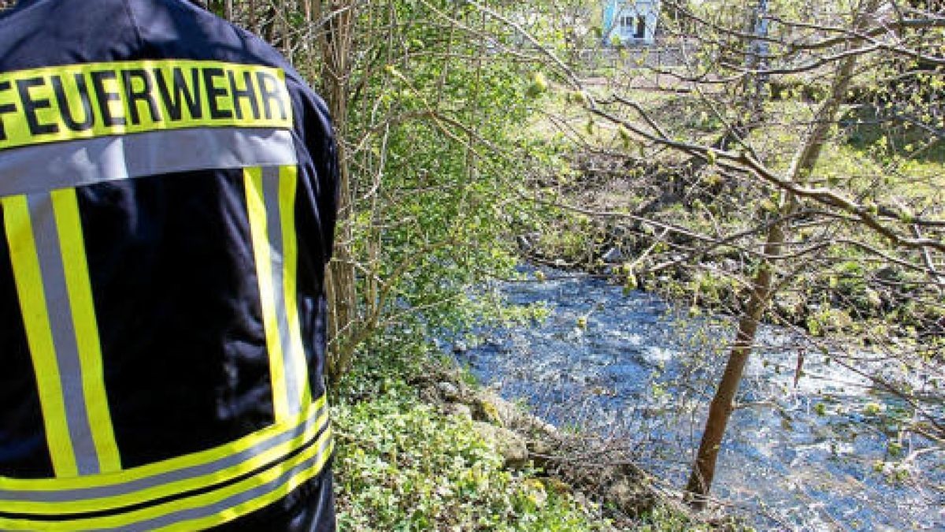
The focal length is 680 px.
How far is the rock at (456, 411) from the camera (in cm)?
564.8
